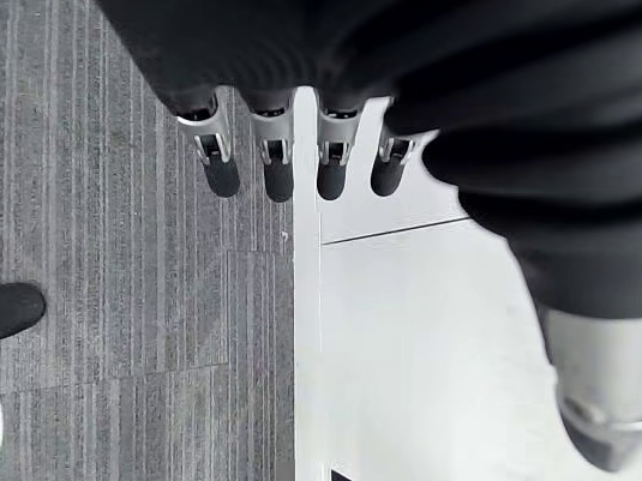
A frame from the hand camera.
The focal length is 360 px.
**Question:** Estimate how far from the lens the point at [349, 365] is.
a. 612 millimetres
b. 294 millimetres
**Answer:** a

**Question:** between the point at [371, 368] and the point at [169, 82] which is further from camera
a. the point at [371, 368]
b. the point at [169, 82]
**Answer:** a

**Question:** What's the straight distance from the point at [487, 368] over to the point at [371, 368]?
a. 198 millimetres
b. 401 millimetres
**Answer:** a

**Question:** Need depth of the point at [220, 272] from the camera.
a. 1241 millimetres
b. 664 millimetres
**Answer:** b

